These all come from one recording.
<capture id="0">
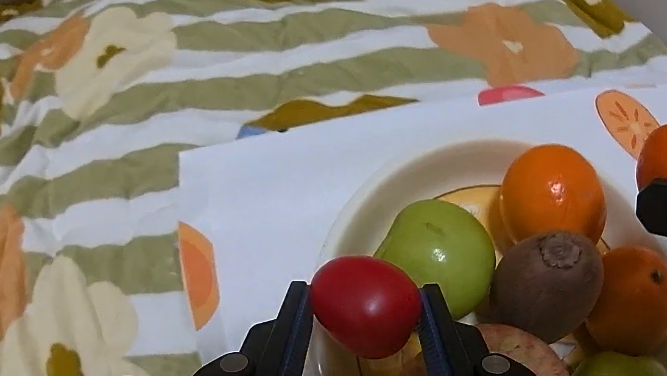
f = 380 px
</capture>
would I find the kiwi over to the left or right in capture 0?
right
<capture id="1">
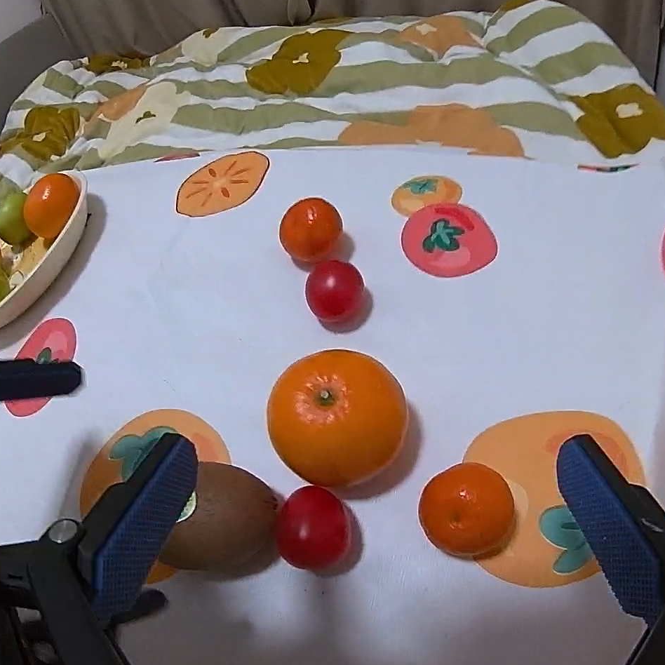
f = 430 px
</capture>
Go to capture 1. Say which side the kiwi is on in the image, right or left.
left
